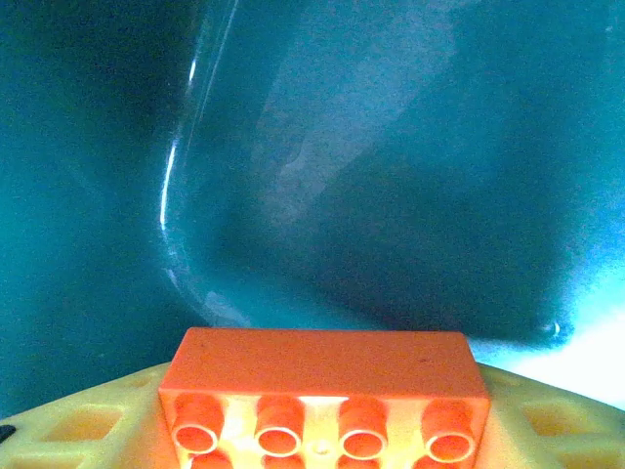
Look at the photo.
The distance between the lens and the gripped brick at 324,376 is seventy-six millimetres.
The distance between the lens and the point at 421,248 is ninety-eight millimetres.
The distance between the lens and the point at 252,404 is seventy-four millimetres.
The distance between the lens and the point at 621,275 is eighty-two millimetres.
